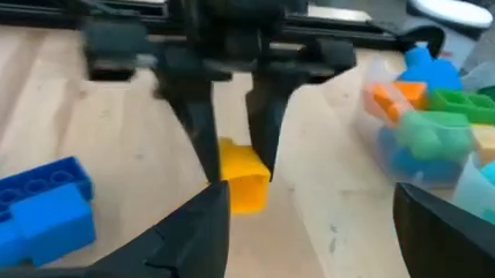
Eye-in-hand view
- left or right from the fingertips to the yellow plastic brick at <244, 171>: Left.
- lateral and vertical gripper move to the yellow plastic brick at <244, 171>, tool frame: Left: 3 centimetres, down: 5 centimetres.
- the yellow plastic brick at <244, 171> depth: 24 centimetres.
